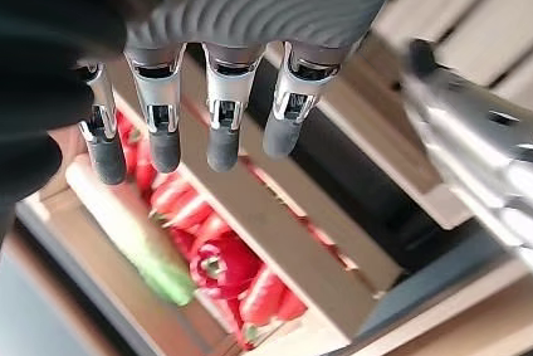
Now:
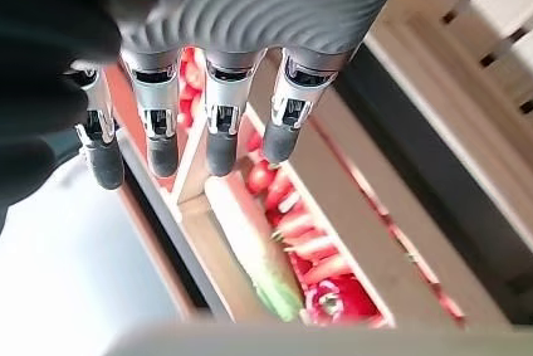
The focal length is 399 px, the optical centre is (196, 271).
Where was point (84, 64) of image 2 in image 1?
on the gripper
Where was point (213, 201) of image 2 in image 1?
[80, 194]
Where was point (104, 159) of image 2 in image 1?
on the gripper
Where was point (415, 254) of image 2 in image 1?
[284, 196]
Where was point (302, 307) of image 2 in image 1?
[193, 285]
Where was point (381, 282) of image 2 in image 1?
[252, 222]
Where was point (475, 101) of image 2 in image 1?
hidden
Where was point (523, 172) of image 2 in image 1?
[362, 105]
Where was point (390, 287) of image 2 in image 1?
[261, 226]
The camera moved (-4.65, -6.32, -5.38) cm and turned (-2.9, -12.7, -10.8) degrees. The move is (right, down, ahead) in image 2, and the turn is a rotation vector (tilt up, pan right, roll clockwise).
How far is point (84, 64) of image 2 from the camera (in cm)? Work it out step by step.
Same point in image 1: it moves with the camera, so can't triangulate
Depth by eye ≈ 6.2 cm
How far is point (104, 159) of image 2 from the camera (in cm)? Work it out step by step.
Same point in image 1: it moves with the camera, so can't triangulate
Depth by eye ≈ 15.4 cm
